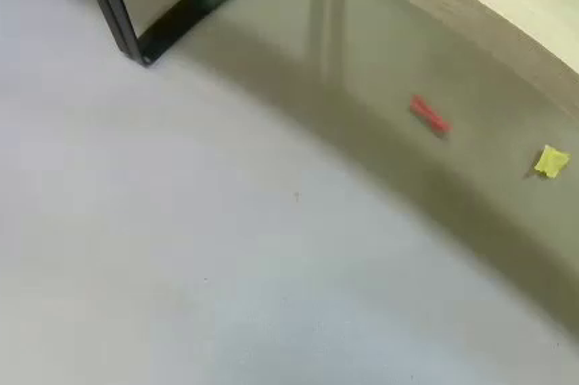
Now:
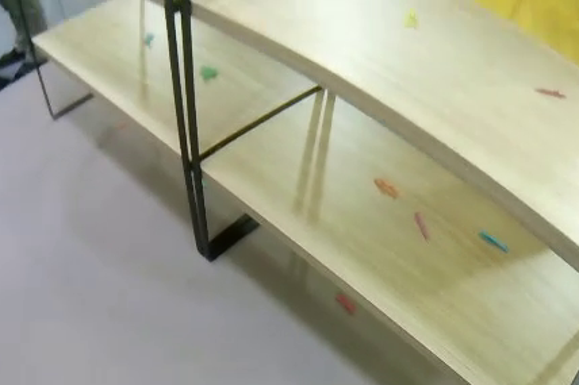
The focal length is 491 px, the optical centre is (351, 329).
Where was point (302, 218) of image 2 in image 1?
out of view
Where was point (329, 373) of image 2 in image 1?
[415, 266]
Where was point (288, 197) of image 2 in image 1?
out of view
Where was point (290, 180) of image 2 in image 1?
out of view
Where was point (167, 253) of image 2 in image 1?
[71, 67]
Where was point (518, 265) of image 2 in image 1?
out of view
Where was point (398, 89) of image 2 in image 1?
out of view
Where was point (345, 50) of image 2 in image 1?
out of view
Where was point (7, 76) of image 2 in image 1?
out of view
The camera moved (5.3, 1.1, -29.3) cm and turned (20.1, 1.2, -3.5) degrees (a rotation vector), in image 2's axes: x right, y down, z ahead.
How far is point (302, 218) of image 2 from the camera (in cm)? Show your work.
In image 1: out of view, so can't triangulate
Estimated depth ≈ 43.5 cm
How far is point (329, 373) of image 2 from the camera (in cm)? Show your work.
In image 1: (415, 266)
Lens distortion: small
With the camera's turn undone = (415, 266) rotated by (-20.1, -1.2, 3.5) degrees = (404, 444)
Parallax in x = 404 - 329 = 75 px
Pixels from centre = 404 - 351 = 53 px
Depth = (focal length · move right - pixels from centre · move ahead) / parallax = (491 · 5.3 - 53 · (-29.3)) / 75 = (2602.3 - (-1552.9)) / 75 = 4155.2 / 75 = 55.4 cm
